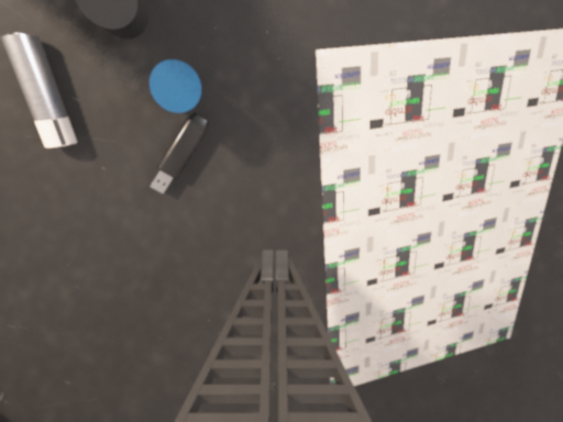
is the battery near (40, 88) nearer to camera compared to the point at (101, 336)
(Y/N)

Y

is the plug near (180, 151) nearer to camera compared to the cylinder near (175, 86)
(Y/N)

N

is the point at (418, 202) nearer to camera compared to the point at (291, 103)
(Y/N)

N

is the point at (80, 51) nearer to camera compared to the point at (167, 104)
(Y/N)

N

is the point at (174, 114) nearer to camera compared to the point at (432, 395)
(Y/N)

Y

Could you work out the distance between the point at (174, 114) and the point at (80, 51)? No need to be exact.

~52 mm

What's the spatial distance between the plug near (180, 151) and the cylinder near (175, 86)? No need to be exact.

~49 mm

